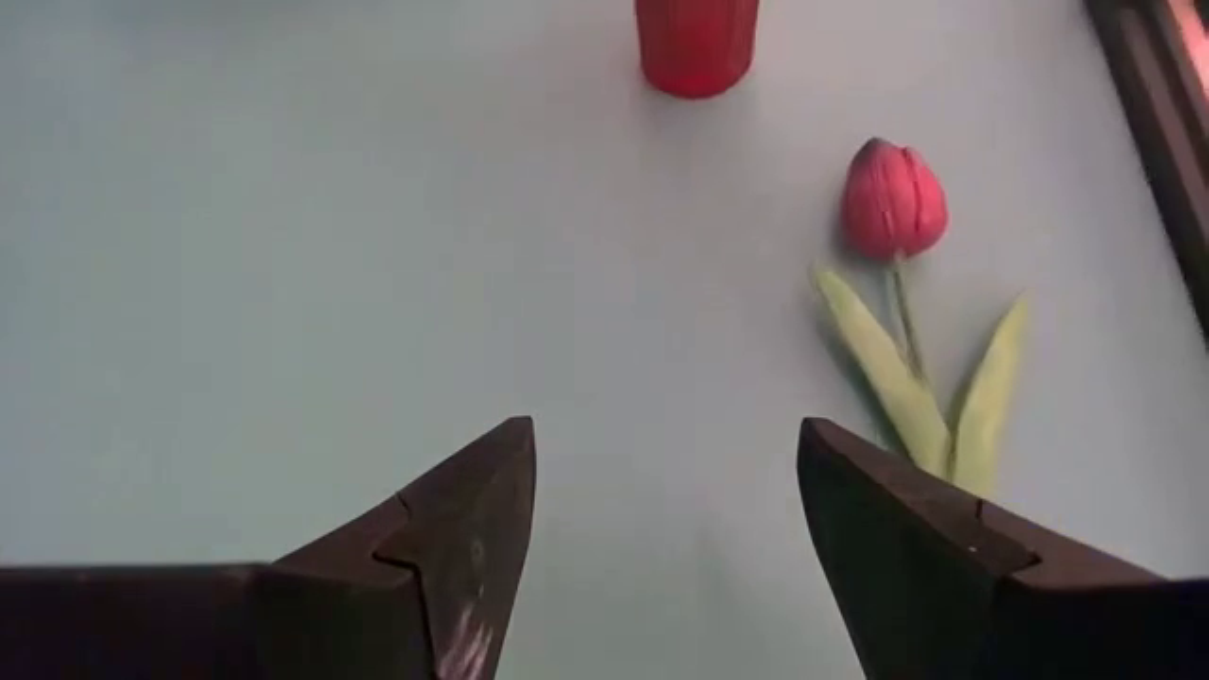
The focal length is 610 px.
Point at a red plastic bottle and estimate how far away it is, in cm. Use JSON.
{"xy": [694, 31], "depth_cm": 25.0}
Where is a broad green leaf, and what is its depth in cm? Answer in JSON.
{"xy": [903, 395], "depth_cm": 21.5}
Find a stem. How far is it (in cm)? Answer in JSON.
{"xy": [896, 267], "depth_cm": 23.6}
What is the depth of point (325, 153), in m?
0.30
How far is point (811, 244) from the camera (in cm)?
25.5
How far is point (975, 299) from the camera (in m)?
0.24
